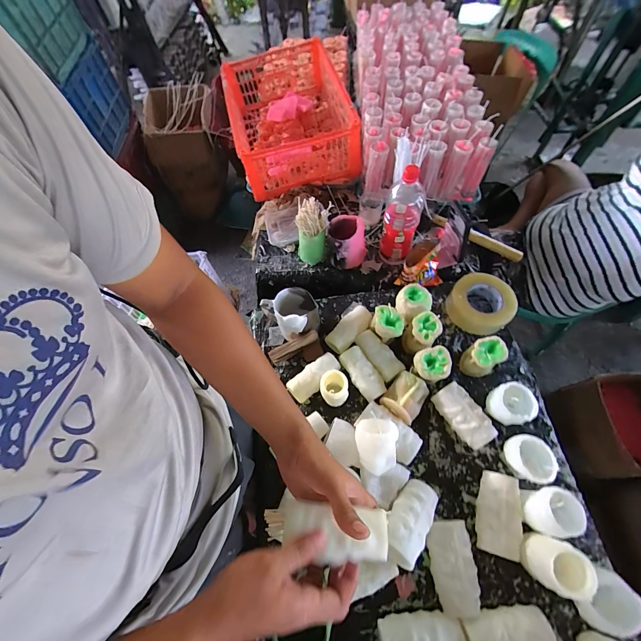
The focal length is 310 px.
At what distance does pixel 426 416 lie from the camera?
0.63 meters

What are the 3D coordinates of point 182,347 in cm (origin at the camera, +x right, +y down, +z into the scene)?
(-17.0, 3.4, 38.5)

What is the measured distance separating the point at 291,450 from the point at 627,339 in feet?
5.91

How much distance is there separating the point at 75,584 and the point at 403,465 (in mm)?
477

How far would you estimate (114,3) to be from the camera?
1584 millimetres

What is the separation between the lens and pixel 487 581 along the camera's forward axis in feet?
1.67

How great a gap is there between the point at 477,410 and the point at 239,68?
1.08 metres

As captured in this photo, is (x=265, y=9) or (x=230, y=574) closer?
(x=230, y=574)

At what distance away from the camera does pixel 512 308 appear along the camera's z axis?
0.67 metres

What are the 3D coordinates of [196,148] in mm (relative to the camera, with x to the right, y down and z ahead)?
(-552, -765, 1389)

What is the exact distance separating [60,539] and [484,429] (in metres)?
0.59

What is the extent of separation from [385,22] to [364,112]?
520 millimetres

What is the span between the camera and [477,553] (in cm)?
52.3

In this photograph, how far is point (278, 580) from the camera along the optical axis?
288 mm

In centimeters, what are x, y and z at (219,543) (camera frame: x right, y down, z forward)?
(-13.9, 30.6, 42.9)

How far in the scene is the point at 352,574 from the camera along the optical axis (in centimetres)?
32.5

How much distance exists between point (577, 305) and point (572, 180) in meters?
0.48

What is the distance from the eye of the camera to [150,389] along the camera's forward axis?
0.28 m

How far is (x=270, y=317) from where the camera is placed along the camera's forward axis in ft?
2.36

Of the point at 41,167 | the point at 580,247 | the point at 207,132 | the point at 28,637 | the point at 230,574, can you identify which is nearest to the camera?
the point at 41,167

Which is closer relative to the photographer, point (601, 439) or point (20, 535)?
point (20, 535)

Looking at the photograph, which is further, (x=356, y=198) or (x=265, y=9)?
(x=265, y=9)

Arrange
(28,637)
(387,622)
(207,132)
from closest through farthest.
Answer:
(28,637) < (387,622) < (207,132)
